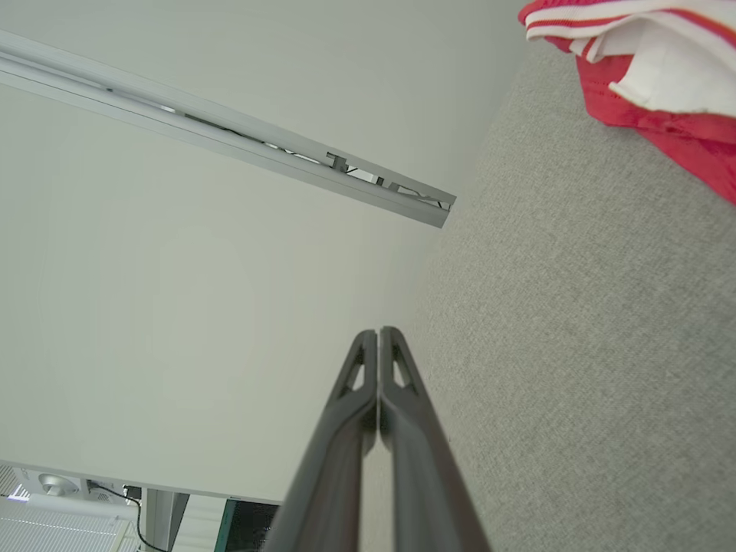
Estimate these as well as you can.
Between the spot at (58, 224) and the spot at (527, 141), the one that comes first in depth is the spot at (527, 141).
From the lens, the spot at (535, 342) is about 207 millimeters away.
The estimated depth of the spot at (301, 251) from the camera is 749 millimeters.
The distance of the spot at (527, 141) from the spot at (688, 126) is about 150 millimeters.
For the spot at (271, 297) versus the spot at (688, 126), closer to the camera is the spot at (688, 126).
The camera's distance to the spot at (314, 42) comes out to 609 millimeters.
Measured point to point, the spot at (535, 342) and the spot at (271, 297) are 649 millimeters apart.
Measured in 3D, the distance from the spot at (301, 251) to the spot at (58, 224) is 404 millimeters.
